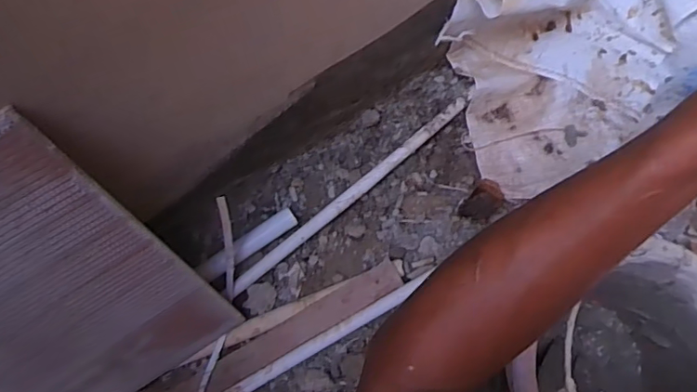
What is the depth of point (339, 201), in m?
0.67
